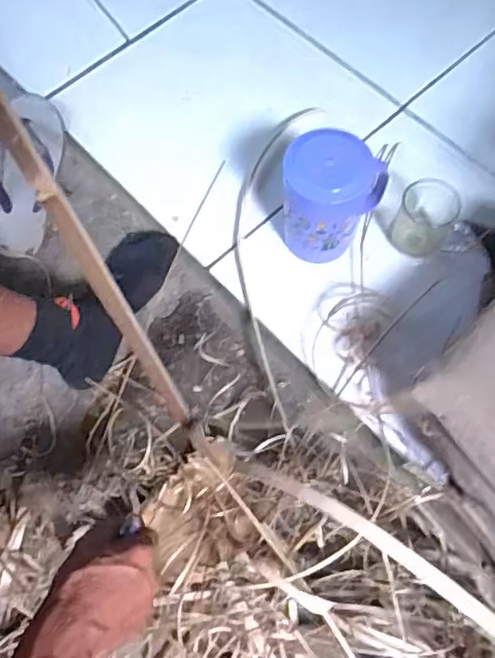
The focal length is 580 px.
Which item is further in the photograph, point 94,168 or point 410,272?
point 94,168

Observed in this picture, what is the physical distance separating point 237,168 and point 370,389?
37.6cm

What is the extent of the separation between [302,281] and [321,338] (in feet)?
0.286

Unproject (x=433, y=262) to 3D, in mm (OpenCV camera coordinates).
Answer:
(242, -86, 750)

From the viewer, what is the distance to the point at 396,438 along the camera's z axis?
683 millimetres

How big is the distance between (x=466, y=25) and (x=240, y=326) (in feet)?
2.074

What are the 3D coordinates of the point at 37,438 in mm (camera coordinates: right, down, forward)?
(-272, 142, 748)

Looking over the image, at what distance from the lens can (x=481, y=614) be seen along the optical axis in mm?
542

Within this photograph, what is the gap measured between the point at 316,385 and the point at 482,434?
0.760 feet

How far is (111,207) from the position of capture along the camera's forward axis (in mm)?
849

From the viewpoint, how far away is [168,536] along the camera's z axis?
65.8 cm

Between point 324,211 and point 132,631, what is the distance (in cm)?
45.4

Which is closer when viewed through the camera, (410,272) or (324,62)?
(410,272)

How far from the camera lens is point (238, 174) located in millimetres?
835

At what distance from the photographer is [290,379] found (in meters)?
0.755

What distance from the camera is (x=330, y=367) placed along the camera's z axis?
727mm

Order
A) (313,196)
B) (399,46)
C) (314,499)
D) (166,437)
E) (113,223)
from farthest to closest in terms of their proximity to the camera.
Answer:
(399,46) → (113,223) → (166,437) → (313,196) → (314,499)

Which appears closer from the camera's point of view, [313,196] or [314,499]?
[314,499]

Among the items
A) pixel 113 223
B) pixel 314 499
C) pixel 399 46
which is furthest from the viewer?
pixel 399 46

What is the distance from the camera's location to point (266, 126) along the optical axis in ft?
2.791

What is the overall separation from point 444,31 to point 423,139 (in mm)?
240

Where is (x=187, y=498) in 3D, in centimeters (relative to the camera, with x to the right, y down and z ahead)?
(-6.9, 19.5, 67.0)

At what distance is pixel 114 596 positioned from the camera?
0.463 meters
